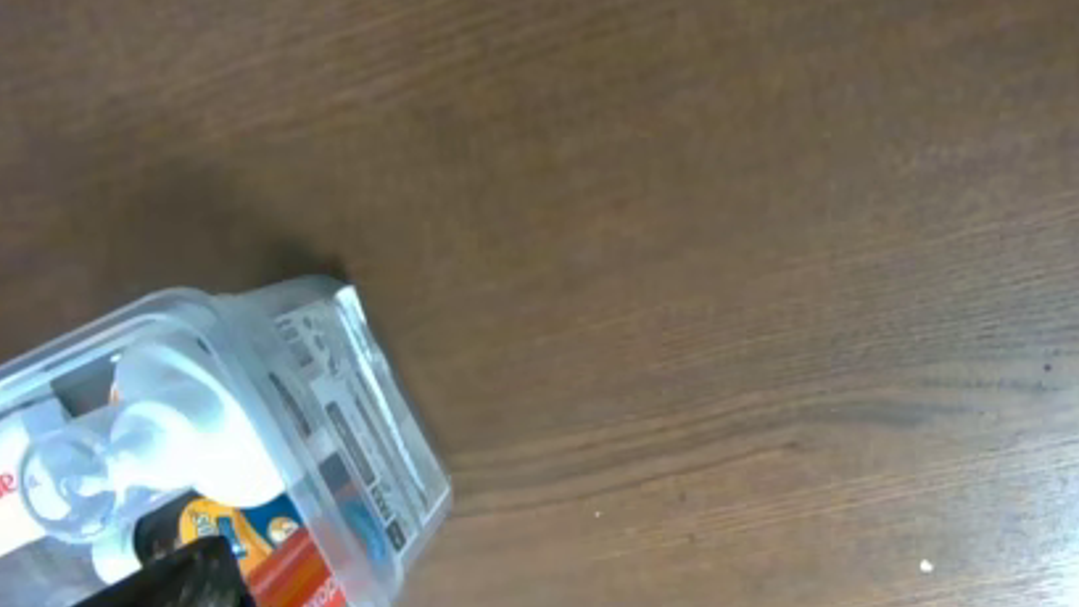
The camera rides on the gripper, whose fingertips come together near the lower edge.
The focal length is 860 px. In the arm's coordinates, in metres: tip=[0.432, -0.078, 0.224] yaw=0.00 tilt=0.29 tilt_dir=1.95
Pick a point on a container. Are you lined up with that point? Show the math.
Container: pixel (215, 394)
Spot straight below the gripper: (724, 265)
Offset right in the image ≈ -0.142 m
Offset up in the image ≈ -0.026 m
Image right, in the arm's axes = (cos(yaw), sin(yaw)) = (cos(0.00), sin(0.00)) = (1.000, 0.000)
Image up, in the arm's axes = (-sin(yaw), cos(yaw)) = (0.000, 1.000)
Move = offset right × image right + offset up × image up = -0.142 × (1.000, 0.000) + (-0.026) × (0.000, 1.000) = (-0.142, -0.026) m
New position = tip + move = (0.432, -0.078) + (-0.142, -0.026) = (0.290, -0.104) m
Length of the move = √((-0.142)² + (-0.026)²) = 0.144 m
Lined up (within 0.02 m)? 0.144 ≥ 0.02, so no
